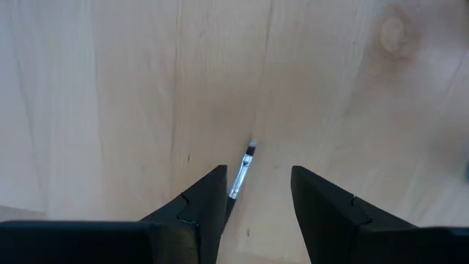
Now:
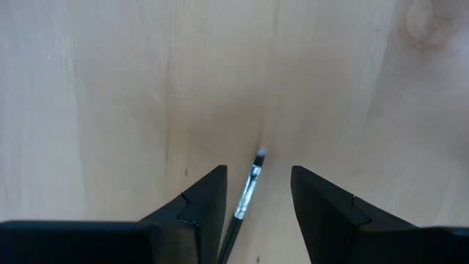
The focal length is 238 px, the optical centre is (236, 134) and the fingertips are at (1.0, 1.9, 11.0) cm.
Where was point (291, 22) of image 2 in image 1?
[281, 33]
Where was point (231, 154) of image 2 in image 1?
[227, 144]
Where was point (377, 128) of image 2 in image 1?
[352, 127]
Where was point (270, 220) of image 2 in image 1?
[259, 200]
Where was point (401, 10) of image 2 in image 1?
[376, 27]
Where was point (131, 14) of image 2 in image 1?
[143, 19]
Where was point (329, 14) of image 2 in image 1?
[313, 27]
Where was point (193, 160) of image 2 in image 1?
[195, 149]
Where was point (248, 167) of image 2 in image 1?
[241, 155]
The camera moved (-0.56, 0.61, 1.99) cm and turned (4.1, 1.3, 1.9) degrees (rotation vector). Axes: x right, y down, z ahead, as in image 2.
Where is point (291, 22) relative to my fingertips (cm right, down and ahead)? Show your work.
Same point in image 1: (281, 33)
Lens distortion: small
Without the rotation = (281, 33) rotated by (-4.1, -1.3, -1.9) degrees = (271, 52)
Disparity in y = 52 - 22 = 30 px
Pixels from centre = 52 - 134 = -82 px
Depth = (focal length · move down - pixels from centre · move ahead) / disparity = (238 · 0.61 - (-82) · 1.99) / 30 = (145.18 - (-163.18)) / 30 = 308.36 / 30 = 10.3 cm
Right of the camera = (x - centre x) · depth / focal length = (291 - 236) · 10.3 / 238 = 2.4 cm
Down from the camera = (y - centre y) · depth / focal length = (22 - 134) · 10.3 / 238 = -4.8 cm
Offset = (right, down, depth) - fingertips = (2.4, -4.8, 10.3) - (1.0, 1.9, 11.0) = (1.4, -6.7, -0.7) cm
If I closed now, would that point be between the fingertips? no
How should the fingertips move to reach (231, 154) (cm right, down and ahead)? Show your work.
Same point in image 1: (227, 144)
Lens distortion: small
Without the rotation = (227, 144) rotated by (-4.1, -1.3, -1.9) degrees = (222, 162)
Disparity in x = 222 - 231 = -9 px, too small to triangulate
Depth by eye ≈ 11.9 cm
Right of the camera = (x - centre x) · depth / focal length = (231 - 236) · 11.9 / 238 = -0.2 cm
Down from the camera = (y - centre y) · depth / focal length = (154 - 134) · 11.9 / 238 = 1.0 cm
Offset = (right, down, depth) - fingertips = (-0.2, 1.0, 11.9) - (1.0, 1.9, 11.0) = (-1.2, -0.9, 0.9) cm
If I closed now, would that point be between the fingertips? maybe
